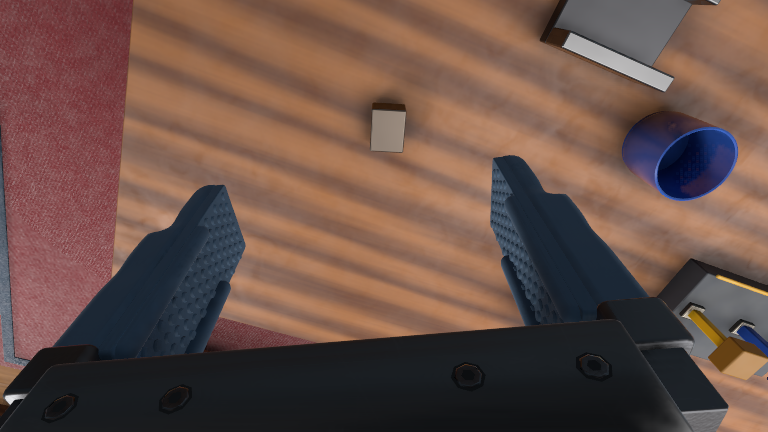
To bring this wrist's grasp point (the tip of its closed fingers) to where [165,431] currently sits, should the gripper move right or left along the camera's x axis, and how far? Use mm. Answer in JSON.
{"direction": "left", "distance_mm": 22}

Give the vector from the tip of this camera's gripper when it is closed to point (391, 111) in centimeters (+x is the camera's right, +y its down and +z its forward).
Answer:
(1.6, -9.9, 25.7)

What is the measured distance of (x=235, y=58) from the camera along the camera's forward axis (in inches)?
16.21

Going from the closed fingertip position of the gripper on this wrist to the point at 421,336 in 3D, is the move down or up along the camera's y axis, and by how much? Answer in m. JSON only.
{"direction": "down", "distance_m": 0.024}

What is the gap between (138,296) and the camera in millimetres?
99

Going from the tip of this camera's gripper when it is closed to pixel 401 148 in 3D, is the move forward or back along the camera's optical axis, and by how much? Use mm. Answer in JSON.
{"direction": "forward", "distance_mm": 275}

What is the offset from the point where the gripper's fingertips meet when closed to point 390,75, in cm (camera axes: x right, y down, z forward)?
(1.5, -13.9, 26.7)

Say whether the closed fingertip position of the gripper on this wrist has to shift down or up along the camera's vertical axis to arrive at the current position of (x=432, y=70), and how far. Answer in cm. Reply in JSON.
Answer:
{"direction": "up", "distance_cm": 14.3}

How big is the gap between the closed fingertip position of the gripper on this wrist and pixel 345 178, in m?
0.325

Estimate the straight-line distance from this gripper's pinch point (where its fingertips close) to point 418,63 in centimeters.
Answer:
30.4

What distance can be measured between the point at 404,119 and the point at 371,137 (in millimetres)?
38

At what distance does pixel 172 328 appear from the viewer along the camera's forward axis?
0.351 feet

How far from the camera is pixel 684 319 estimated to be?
0.533 meters

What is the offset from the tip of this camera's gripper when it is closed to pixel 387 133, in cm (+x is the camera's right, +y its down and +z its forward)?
(1.2, -8.0, 26.7)

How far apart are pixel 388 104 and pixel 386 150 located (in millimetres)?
47

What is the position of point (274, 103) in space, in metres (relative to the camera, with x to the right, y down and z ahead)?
(-0.115, -0.118, 0.433)

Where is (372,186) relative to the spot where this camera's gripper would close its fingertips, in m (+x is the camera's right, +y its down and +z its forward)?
(-0.005, -0.030, 0.326)

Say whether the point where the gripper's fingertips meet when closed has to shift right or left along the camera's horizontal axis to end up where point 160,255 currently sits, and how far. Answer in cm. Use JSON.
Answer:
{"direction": "left", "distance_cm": 5.2}

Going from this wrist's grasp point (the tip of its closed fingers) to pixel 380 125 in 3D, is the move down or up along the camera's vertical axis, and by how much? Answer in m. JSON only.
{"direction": "up", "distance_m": 0.087}

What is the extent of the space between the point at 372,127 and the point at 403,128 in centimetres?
3.1
